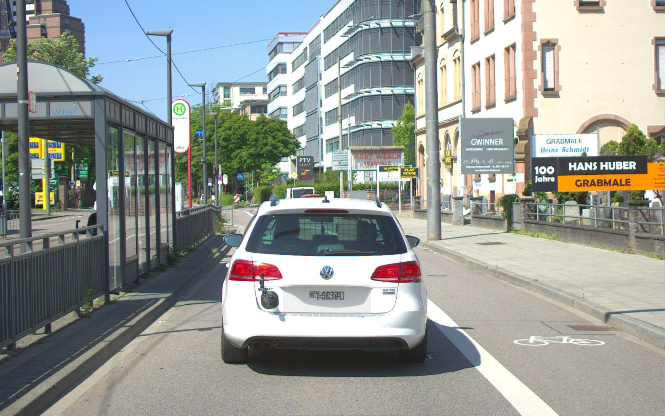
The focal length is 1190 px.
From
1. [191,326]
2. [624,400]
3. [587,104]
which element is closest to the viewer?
[624,400]

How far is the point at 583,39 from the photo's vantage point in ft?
156

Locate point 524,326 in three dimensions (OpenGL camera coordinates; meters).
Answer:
(2.23, -1.39, -13.61)

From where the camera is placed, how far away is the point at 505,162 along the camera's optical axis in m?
47.7

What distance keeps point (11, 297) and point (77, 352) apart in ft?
2.89

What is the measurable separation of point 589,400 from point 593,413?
18.3 inches

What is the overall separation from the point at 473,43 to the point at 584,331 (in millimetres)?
47442

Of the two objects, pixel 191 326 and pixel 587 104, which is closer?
pixel 191 326

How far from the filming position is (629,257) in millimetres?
22812

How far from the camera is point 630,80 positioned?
47865 mm

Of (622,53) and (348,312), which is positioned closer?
(348,312)

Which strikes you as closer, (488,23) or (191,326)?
(191,326)

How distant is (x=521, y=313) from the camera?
1482cm

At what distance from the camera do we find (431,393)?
29.4 ft

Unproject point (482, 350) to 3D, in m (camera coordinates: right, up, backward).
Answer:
(1.47, -1.40, -11.43)

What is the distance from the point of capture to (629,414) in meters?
8.17

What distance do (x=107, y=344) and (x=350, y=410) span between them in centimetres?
340

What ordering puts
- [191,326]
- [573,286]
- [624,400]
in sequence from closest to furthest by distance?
[624,400], [191,326], [573,286]

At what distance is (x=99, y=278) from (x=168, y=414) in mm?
6110

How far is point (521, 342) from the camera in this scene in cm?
1212

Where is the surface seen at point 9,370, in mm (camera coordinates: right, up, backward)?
(-2537, -1304, -9371)

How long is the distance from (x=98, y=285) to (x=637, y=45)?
3792 cm

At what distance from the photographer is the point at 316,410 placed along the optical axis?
27.0 ft
